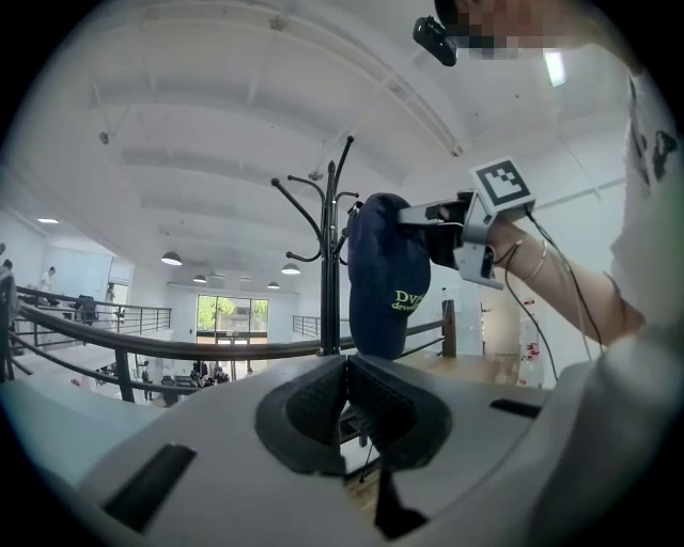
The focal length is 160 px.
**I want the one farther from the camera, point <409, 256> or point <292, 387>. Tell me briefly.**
Point <409, 256> is farther.

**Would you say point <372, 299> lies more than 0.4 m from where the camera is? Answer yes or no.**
no

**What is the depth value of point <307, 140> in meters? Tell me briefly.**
Its depth is about 1.73 m.

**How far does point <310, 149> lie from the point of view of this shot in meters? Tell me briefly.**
I'd estimate 1.86 m.

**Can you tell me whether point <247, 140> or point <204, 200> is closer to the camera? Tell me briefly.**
Pretty sure it's point <247, 140>.

